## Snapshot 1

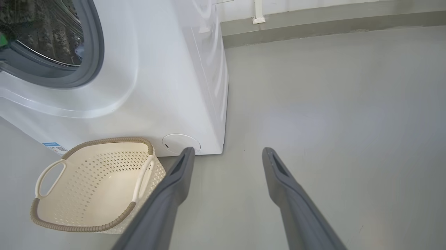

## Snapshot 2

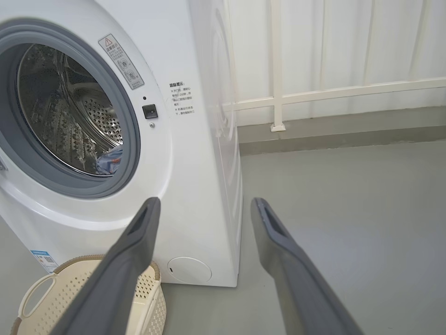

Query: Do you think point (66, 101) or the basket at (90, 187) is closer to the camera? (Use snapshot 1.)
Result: Point (66, 101)
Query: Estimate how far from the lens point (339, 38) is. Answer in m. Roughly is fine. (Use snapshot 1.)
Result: 0.84 metres
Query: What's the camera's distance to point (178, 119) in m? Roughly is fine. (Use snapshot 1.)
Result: 0.37 metres
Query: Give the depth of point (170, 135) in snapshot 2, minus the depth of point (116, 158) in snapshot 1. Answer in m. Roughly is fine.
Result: -0.12 metres
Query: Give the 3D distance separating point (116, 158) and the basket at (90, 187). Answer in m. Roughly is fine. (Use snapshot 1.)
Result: 0.11 metres
